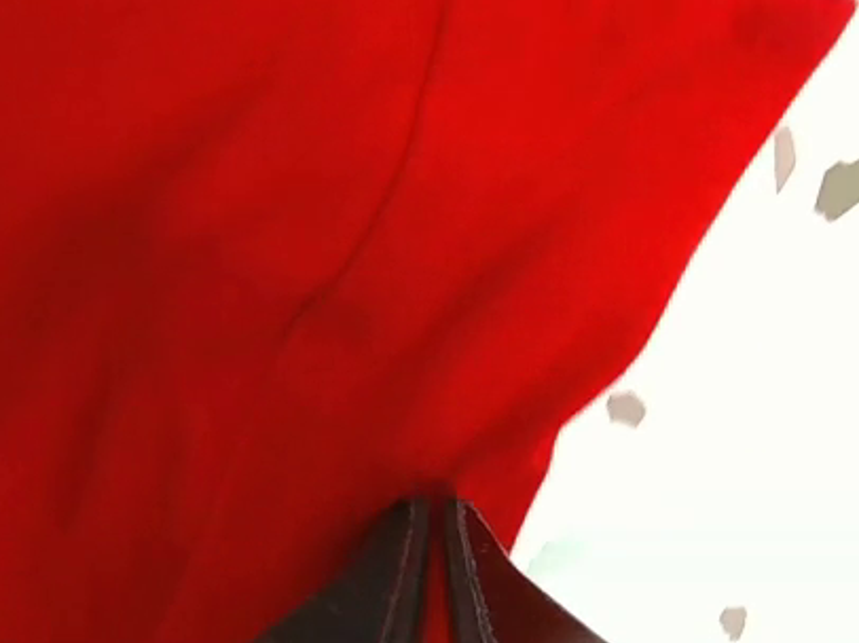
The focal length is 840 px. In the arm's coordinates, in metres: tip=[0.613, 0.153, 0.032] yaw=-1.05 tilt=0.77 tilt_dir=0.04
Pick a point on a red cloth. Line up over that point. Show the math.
Red cloth: at (170, 214)
Spot straight below the gripper: (432, 519)
Gap right in the image ≈ -0.041 m
Gap up in the image ≈ 0.053 m
Image right, in the arm's axes = (cos(yaw), sin(yaw)) = (cos(-1.05), sin(-1.05)) = (0.498, -0.867)
Image up, in the arm's axes = (-sin(yaw), cos(yaw)) = (0.867, 0.498)
Move = gap right * image right + gap up * image up = -0.041 * (0.498, -0.867) + 0.053 * (0.867, 0.498) = (0.026, 0.062) m
Target = tip + move = (0.613, 0.153) + (0.026, 0.062) = (0.639, 0.215) m
Distance to move = sqrt(0.026^2 + 0.062^2) = 0.067 m
Lined up before moving (within 0.02 m)? 0.067 >= 0.02, so no
